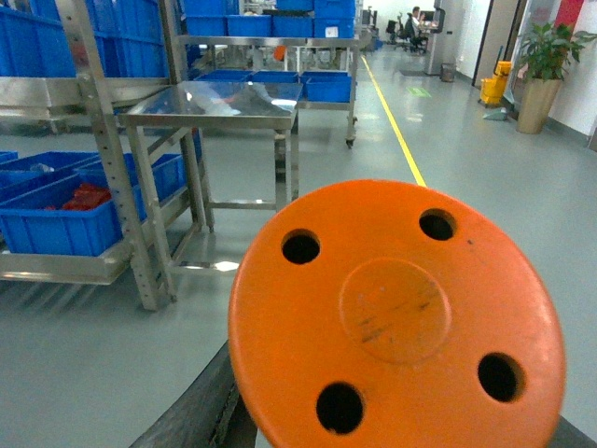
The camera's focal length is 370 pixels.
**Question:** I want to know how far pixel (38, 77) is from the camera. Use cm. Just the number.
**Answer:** 101.0

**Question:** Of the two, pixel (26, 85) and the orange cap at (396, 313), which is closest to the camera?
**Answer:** orange cap at (396, 313)

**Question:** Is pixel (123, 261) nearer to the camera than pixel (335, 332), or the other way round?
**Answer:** pixel (335, 332)

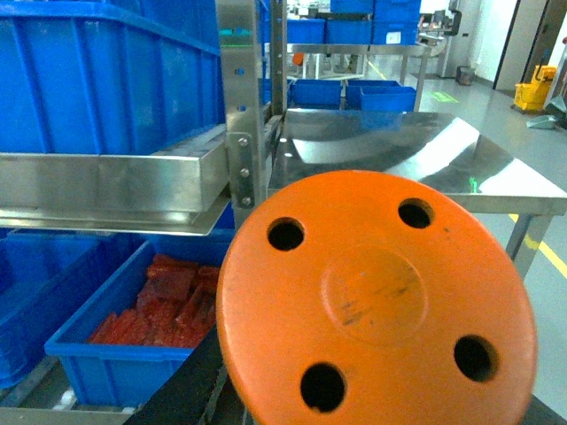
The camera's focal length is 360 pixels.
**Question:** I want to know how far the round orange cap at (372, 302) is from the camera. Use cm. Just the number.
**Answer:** 7.4

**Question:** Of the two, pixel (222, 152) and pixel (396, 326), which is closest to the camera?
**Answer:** pixel (396, 326)

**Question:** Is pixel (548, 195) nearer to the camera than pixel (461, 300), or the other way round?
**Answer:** pixel (461, 300)

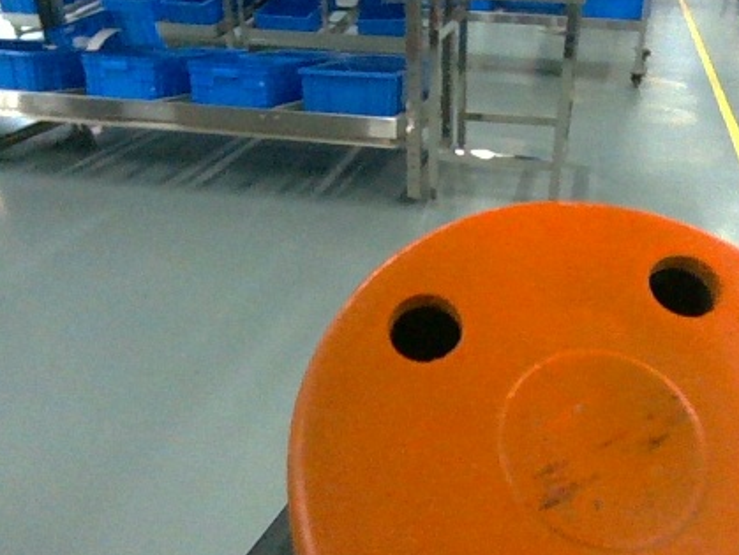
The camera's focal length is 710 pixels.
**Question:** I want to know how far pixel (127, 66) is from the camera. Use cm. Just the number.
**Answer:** 273.0

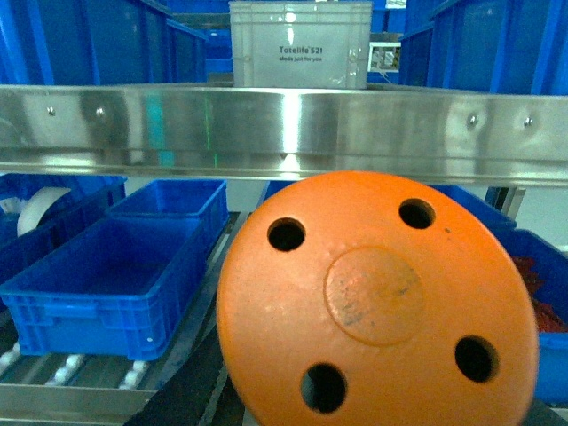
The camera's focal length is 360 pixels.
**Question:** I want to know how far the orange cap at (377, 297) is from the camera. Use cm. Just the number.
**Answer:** 7.9

